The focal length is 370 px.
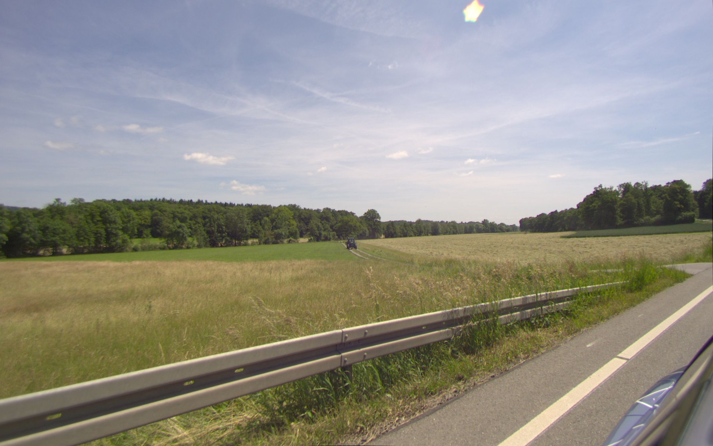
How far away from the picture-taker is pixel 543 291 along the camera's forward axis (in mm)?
11975

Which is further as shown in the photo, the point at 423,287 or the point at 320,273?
the point at 320,273

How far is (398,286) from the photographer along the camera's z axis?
882 inches

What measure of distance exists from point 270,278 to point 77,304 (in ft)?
39.6

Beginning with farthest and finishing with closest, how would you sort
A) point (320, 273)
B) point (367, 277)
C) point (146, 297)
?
1. point (320, 273)
2. point (367, 277)
3. point (146, 297)

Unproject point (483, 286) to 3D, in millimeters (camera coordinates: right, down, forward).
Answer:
(6525, 3221, 18245)

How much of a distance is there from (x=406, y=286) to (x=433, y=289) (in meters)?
1.57

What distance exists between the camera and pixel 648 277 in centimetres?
785

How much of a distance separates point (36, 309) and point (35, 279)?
20.7m

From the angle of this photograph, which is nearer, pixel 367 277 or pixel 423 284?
pixel 423 284

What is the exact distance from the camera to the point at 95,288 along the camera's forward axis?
25.6 metres

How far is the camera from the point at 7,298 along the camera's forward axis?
22089 millimetres

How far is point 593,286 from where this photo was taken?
21.5ft

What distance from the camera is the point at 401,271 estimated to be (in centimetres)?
3053

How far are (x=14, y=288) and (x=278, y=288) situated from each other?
20511mm

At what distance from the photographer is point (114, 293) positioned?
2377 centimetres

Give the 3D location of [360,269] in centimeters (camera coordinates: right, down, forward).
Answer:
(81, 438, 3303)

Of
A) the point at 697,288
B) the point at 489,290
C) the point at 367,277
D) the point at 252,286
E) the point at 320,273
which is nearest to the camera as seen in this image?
the point at 697,288

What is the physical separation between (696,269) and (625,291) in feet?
22.1

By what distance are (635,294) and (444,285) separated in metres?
13.3

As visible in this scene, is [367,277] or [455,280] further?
[367,277]

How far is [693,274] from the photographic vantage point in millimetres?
10165

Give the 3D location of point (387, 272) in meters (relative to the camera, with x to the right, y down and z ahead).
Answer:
(3.10, 4.44, 31.79)
